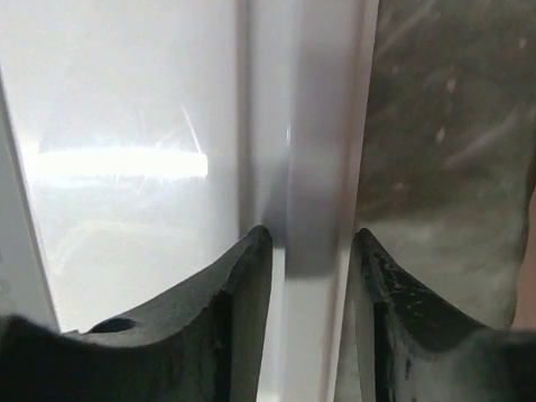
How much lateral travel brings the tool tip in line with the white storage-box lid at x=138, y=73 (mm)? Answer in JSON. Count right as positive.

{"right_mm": -47}

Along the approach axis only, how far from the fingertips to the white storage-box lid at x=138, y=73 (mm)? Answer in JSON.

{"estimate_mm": 24}

